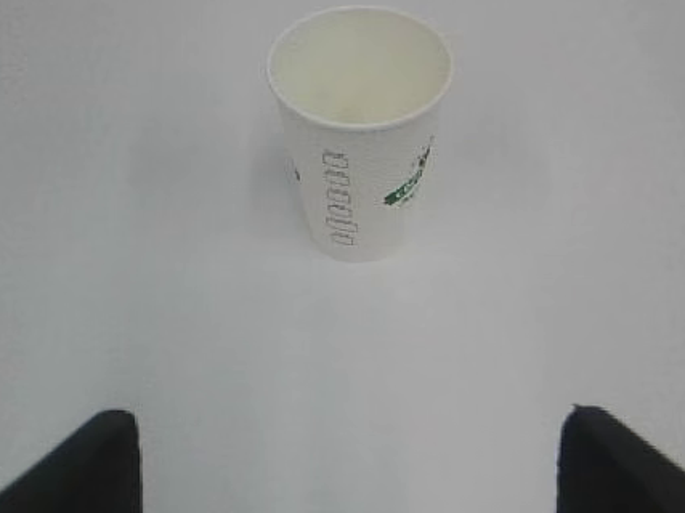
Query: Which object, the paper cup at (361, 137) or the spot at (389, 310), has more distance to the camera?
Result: The spot at (389, 310).
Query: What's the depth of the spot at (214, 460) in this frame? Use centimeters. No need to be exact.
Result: 37 cm.
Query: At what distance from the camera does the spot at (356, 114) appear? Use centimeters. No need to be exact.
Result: 43 cm.
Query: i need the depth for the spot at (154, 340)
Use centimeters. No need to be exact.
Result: 41 cm.
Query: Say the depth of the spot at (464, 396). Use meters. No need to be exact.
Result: 0.39 m.
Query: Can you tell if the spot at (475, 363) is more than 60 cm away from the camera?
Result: No.
